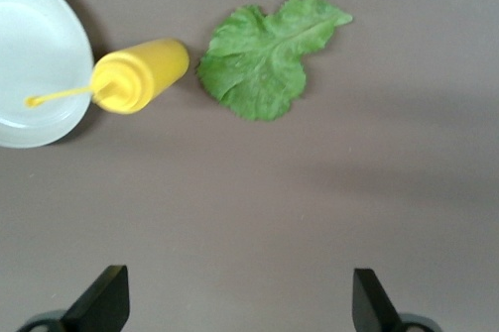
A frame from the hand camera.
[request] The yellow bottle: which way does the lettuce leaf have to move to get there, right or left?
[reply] Left
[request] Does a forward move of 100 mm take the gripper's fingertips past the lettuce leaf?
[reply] No
